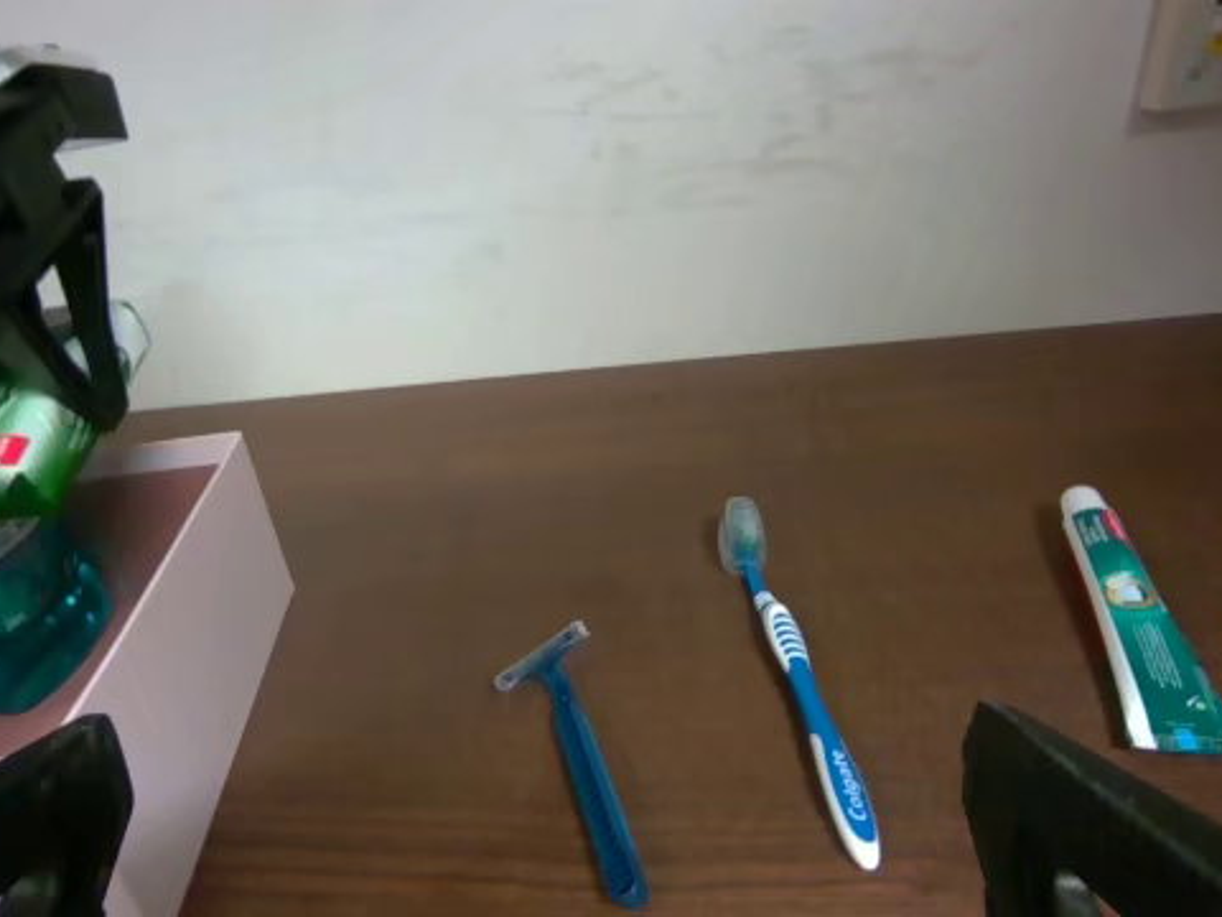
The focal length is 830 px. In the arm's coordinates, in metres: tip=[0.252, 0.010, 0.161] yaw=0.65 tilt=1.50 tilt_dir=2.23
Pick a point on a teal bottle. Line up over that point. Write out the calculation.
Teal bottle: pixel (6, 584)
Where the gripper would land: below the picture
Offset right in the picture ≈ -0.241 m
Offset up in the picture ≈ 0.216 m
Picture right, in the arm's axes = (cos(yaw), sin(yaw)) = (cos(0.65), sin(0.65)) = (0.796, 0.605)
Picture up, in the arm's axes = (-sin(yaw), cos(yaw)) = (-0.605, 0.796)
Move = offset right × picture right + offset up × picture up = -0.241 × (0.796, 0.605) + 0.216 × (-0.605, 0.796) = (-0.323, 0.026) m
Goal = tip + move = (0.252, 0.010) + (-0.323, 0.026) = (-0.071, 0.036) m
Distance to move = √((-0.323)² + 0.026²) = 0.324 m
Lined up already (within 0.02 m)? 0.324 ≥ 0.02, so no
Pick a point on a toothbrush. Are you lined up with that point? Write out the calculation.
Toothbrush: pixel (742, 538)
Where the gripper would land: below the picture
Offset right in the picture ≈ 0.082 m
Offset up in the picture ≈ 0.254 m
Picture right, in the arm's axes = (cos(yaw), sin(yaw)) = (cos(0.65), sin(0.65)) = (0.796, 0.605)
Picture up, in the arm's axes = (-sin(yaw), cos(yaw)) = (-0.605, 0.796)
Move = offset right × picture right + offset up × picture up = 0.082 × (0.796, 0.605) + 0.254 × (-0.605, 0.796) = (-0.088, 0.252) m
Goal = tip + move = (0.252, 0.010) + (-0.088, 0.252) = (0.164, 0.262) m
Distance to move = √((-0.088)² + 0.252²) = 0.267 m
Lined up (within 0.02 m)? 0.267 ≥ 0.02, so no
